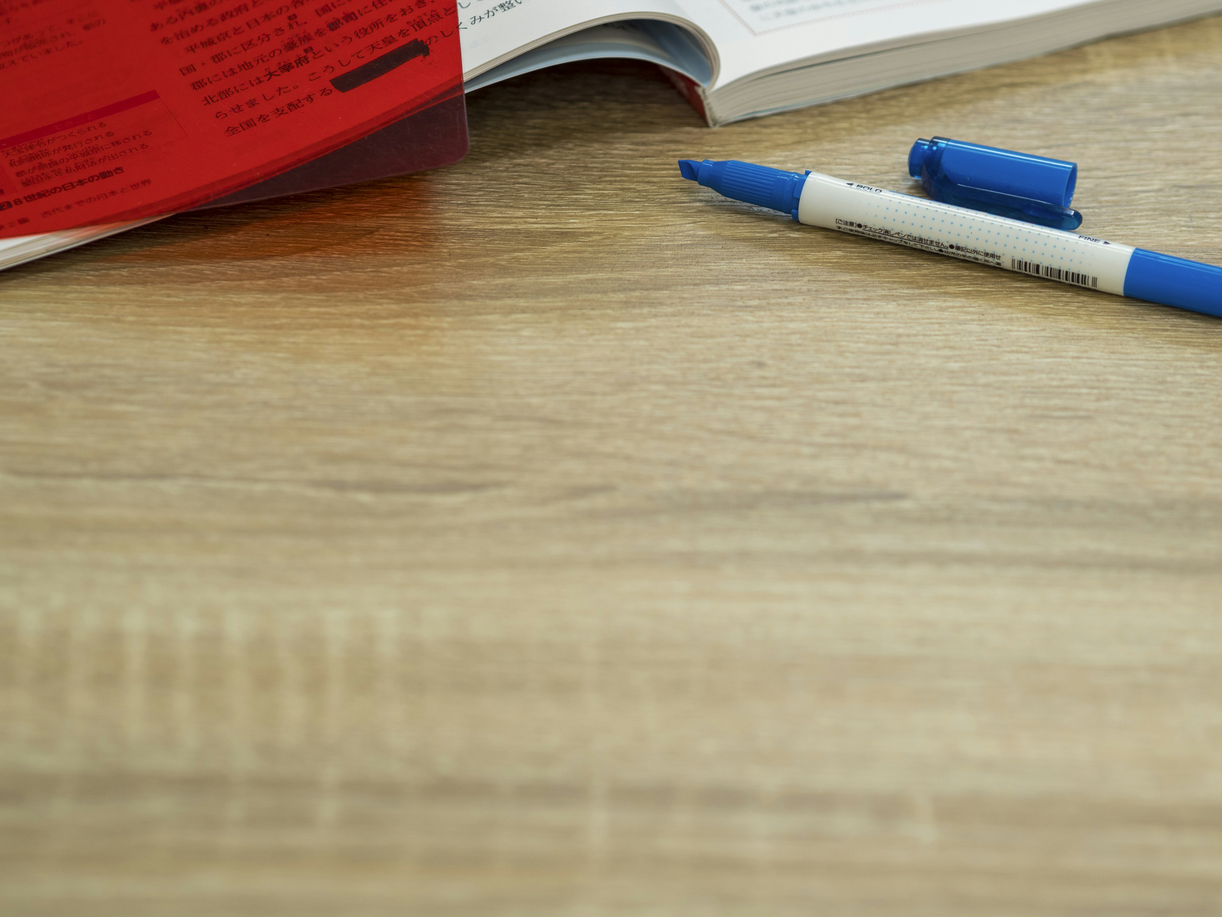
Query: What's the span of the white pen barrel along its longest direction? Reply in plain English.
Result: 6.7 centimeters end to end.
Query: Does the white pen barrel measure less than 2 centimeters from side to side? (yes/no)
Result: Yes.
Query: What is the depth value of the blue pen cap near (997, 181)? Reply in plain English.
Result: Roughly 30.0 centimeters from the viewpoint.
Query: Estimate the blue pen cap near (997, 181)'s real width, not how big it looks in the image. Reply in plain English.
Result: Just about 1.3 centimeters.
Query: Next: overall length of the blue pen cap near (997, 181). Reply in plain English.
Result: 3.8 centimeters.
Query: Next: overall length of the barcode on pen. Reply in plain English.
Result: 1.8 centimeters, roughly.
